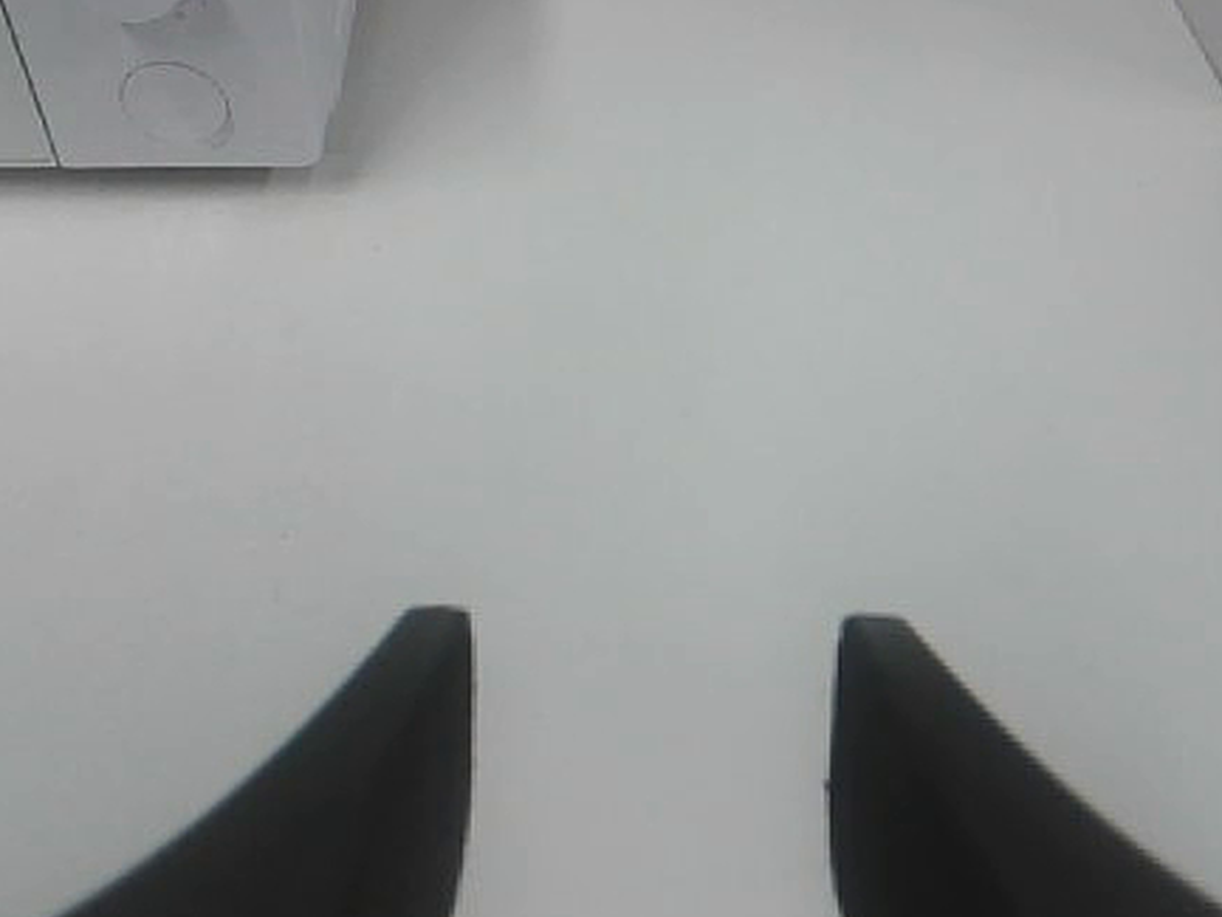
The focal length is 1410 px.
Does the round button @ [176, 100] fit in 0.021 meters of space side to side?
a) Yes
b) No
b

distance from camera to the round button @ [176, 100]?
a) 0.49 meters
b) 0.23 meters
a

